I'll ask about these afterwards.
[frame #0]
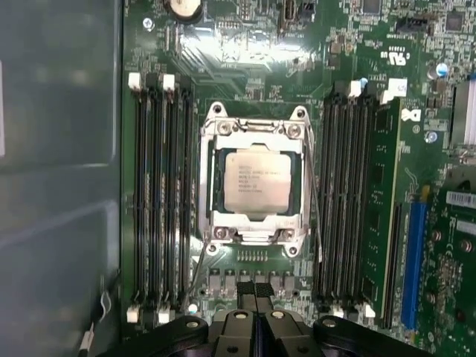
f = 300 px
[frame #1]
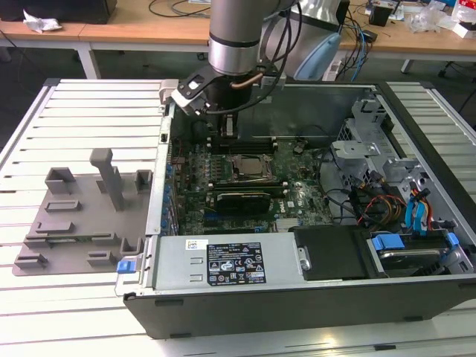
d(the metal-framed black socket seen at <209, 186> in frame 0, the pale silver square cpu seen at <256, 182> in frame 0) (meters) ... 0.032
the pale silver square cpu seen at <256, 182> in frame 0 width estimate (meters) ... 0.045
